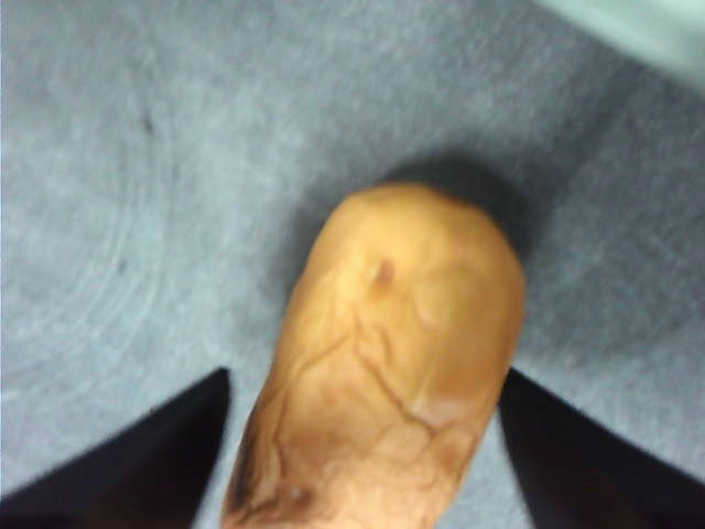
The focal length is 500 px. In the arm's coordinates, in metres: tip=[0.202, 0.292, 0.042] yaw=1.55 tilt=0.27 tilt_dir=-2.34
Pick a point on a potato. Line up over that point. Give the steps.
Potato: pixel (386, 386)
Where the gripper would land: (365, 382)
Gap right in the image ~ 0.009 m
Gap up in the image ~ 0.011 m
Image right, in the arm's axes = (cos(yaw), sin(yaw)) = (cos(1.55), sin(1.55)) = (0.021, 1.000)
Image up, in the arm's axes = (-sin(yaw), cos(yaw)) = (-1.000, 0.021)
Move = gap right * image right + gap up * image up = 0.009 * (0.021, 1.000) + 0.011 * (-1.000, 0.021) = (-0.011, 0.009) m
Target = tip + move = (0.202, 0.292) + (-0.011, 0.009) = (0.191, 0.301) m
Length of the move = sqrt((-0.011)**2 + 0.009**2) = 0.014 m
Lined up before moving (within 0.02 m)? 0.014 < 0.02, so yes
